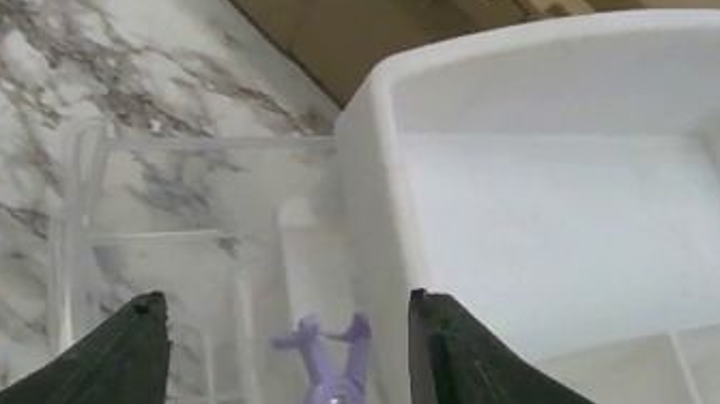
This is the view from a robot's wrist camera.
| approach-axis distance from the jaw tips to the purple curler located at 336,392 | 4.9 centimetres |
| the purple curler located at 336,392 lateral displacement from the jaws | 0.9 centimetres to the right |
